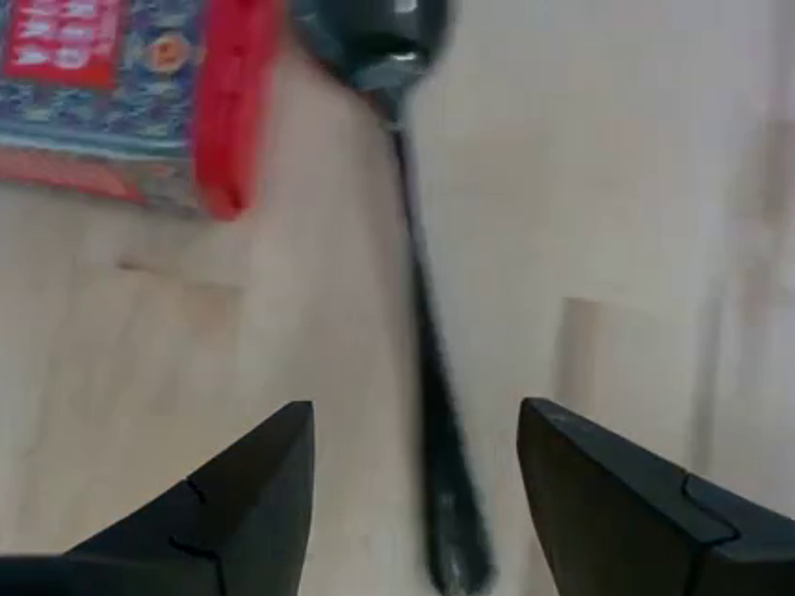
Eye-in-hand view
Operator: How far is the tin at (23, 84) beyond where the jaws currently end, along the gripper axis?
Robot: approx. 2.9 cm
Operator: sideways offset the tin at (23, 84) vs gripper
Robot: 7.8 cm left
